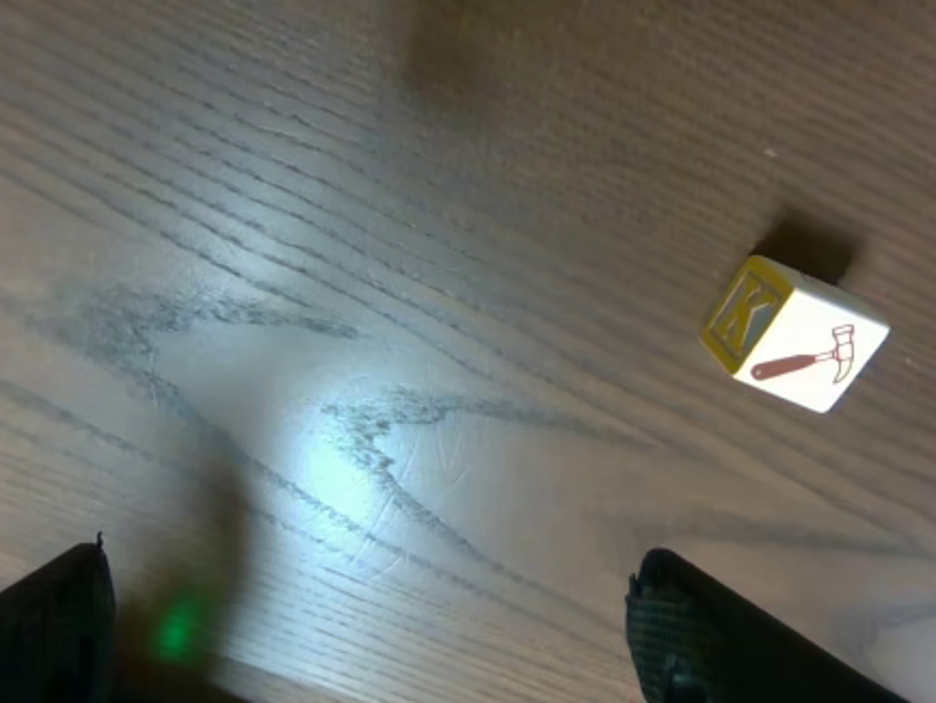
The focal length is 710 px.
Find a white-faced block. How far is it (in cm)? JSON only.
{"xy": [792, 336], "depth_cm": 18.9}
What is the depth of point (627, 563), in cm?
26.2
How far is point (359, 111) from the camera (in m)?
0.200
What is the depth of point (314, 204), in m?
0.213
